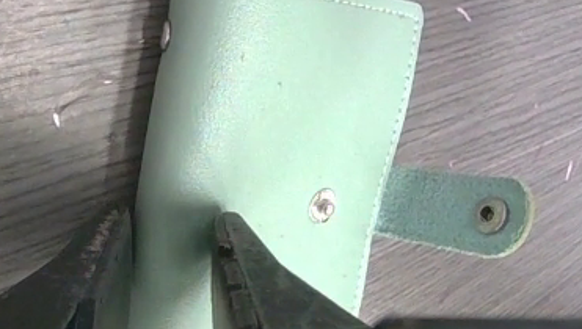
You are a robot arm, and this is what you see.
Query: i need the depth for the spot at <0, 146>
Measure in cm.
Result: Approximately 12.2 centimetres.
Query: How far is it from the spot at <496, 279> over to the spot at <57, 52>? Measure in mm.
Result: Roughly 221 millimetres in a straight line.
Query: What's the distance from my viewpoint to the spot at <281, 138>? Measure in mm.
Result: Approximately 152 millimetres.
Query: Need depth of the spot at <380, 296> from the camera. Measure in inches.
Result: I'd estimate 9.2 inches.
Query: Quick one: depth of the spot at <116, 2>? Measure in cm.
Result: It's about 13.2 centimetres away.
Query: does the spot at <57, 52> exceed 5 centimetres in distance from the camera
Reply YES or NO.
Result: YES.
